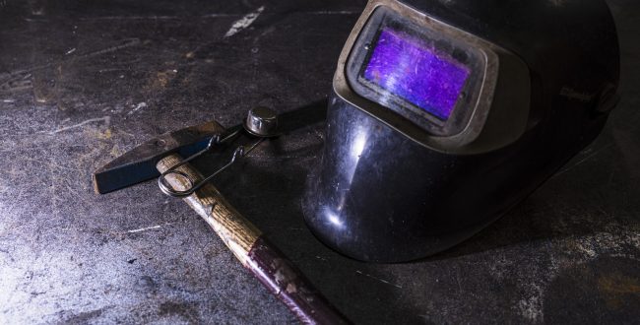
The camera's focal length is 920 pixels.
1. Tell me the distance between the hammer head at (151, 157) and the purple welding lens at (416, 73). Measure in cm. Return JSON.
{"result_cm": 25}
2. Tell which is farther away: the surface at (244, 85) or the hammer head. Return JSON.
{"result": "surface at (244, 85)"}
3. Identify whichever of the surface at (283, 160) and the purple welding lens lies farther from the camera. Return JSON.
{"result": "surface at (283, 160)"}
